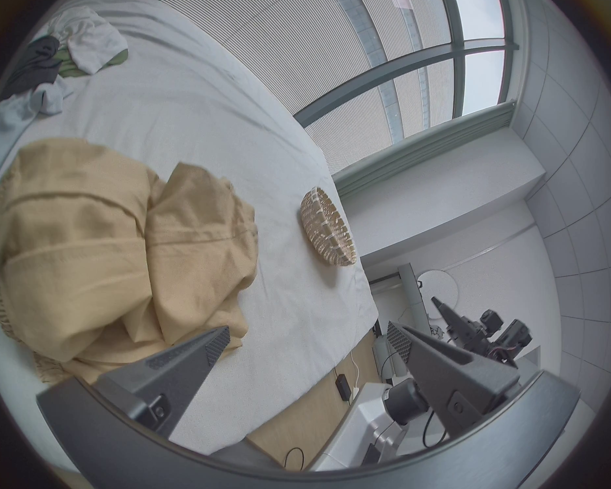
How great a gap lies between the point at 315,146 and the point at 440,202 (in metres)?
1.431

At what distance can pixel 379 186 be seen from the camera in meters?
1.855

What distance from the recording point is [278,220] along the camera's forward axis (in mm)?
405

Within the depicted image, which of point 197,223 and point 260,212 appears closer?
point 197,223

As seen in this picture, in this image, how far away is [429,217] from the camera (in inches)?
60.76

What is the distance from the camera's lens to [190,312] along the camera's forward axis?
122 millimetres

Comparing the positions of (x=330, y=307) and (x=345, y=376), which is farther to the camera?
(x=345, y=376)

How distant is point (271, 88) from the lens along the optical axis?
92.9cm

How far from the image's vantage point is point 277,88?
942 millimetres

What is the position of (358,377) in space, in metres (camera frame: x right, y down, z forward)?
(0.481, 1.213, 1.262)

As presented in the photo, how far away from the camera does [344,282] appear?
0.631 meters

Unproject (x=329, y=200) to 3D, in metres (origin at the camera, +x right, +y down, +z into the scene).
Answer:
(0.091, -0.167, 0.628)

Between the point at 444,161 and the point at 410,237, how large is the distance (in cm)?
101.2

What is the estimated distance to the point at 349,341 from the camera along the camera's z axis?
50.9 cm

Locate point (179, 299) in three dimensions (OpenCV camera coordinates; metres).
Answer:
(-0.107, 0.047, 0.120)

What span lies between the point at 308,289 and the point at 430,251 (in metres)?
2.274

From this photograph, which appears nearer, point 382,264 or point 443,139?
point 443,139

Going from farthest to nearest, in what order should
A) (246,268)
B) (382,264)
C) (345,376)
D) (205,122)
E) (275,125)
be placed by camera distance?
(382,264), (345,376), (275,125), (205,122), (246,268)

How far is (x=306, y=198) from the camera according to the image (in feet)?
1.579

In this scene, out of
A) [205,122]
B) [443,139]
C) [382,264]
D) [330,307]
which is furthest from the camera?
[382,264]

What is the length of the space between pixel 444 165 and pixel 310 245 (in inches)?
81.83

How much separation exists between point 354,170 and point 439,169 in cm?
103.4

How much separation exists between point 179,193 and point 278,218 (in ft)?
0.919
